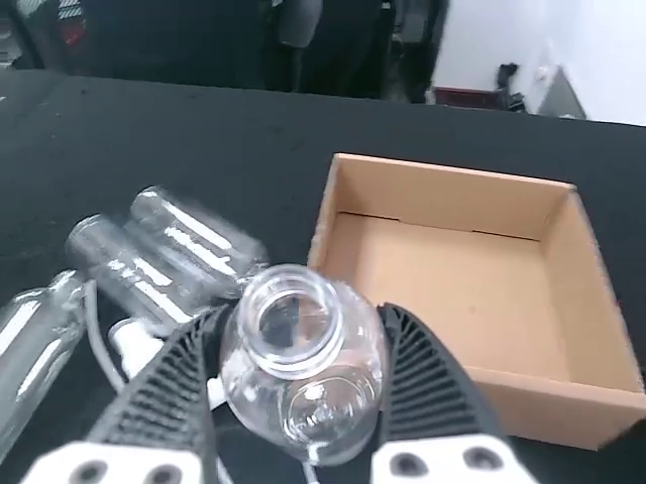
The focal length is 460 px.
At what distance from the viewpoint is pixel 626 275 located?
291 millimetres

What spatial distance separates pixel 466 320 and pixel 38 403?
238 millimetres

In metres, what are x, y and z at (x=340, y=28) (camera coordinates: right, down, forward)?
(0.056, -0.508, 1.117)

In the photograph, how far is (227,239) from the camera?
279mm

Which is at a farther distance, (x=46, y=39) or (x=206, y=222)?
(x=46, y=39)

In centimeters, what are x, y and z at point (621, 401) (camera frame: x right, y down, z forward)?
(12.7, 6.9, 19.2)

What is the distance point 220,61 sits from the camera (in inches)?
32.29

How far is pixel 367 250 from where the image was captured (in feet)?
1.006

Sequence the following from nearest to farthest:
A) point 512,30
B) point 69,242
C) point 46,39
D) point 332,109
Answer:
point 69,242 < point 332,109 < point 46,39 < point 512,30

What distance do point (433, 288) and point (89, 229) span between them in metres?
0.213

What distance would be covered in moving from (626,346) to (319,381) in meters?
0.173

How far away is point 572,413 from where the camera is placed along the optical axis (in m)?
0.202

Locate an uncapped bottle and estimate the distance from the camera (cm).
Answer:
(303, 388), 10.5 cm

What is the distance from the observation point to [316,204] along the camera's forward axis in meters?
0.333

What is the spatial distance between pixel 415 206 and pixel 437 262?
0.042 meters

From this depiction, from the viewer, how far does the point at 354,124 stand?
1.283 feet

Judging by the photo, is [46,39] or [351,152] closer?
[351,152]

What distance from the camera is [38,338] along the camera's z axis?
0.244 m
